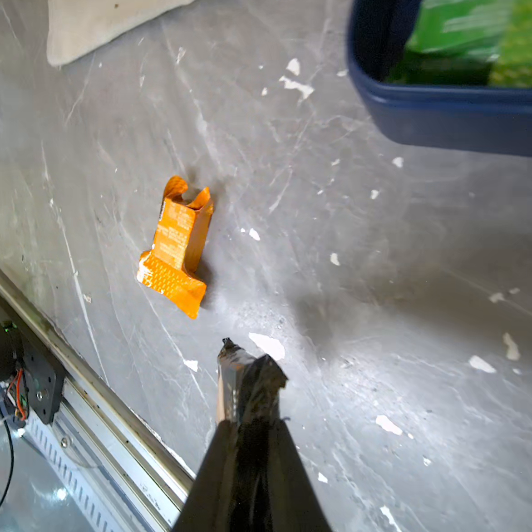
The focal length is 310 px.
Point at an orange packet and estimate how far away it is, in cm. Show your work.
Position in the image: (168, 264)
Opposite edges: (165, 296), (203, 189)
Span in pixels = sqrt((203 - 165)**2 + (296 - 189)**2) = 114 px
Physical span ~ 7.8 cm
Depth = focal length * physical span / span in pixels = 310 * 7.8 / 114 = 21.2 cm
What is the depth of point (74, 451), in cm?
32.1
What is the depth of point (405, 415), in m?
0.157
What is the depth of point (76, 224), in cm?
30.8
